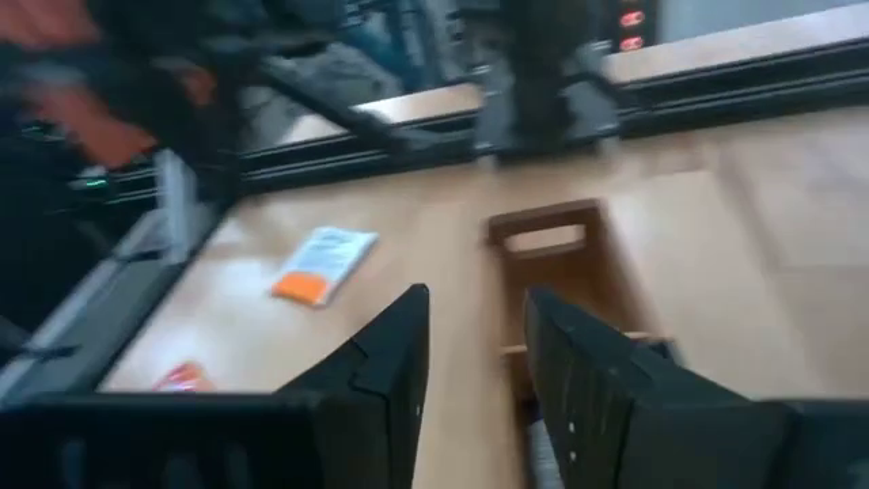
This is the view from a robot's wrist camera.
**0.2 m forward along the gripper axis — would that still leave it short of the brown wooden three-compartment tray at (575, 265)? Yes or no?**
No.

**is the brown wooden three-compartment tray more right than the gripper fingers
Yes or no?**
Yes.

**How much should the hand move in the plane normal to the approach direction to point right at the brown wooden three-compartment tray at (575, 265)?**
Right: 0.076 m / down: 0.053 m.

